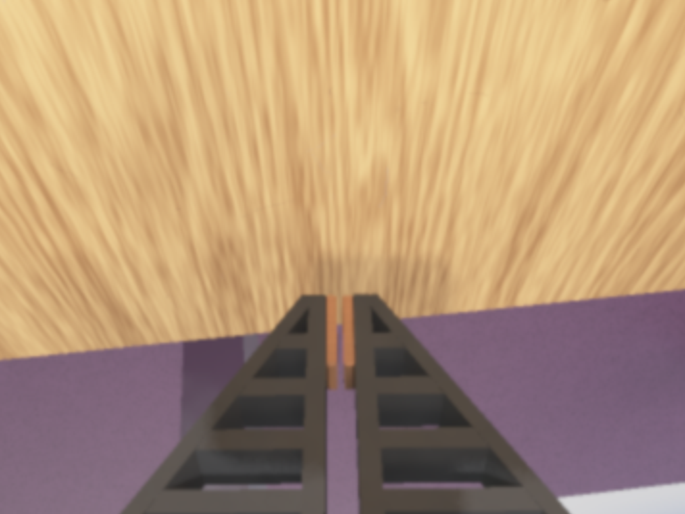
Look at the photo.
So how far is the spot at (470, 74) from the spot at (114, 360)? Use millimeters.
That's roughly 1923 millimeters.

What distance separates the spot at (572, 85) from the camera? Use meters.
It's about 0.261 meters away.

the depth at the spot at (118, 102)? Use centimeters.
Estimated at 24.0 centimeters.

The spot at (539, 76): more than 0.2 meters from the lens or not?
yep

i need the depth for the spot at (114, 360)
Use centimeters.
Depth: 198.9 centimeters.

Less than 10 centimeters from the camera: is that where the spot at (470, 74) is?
nope

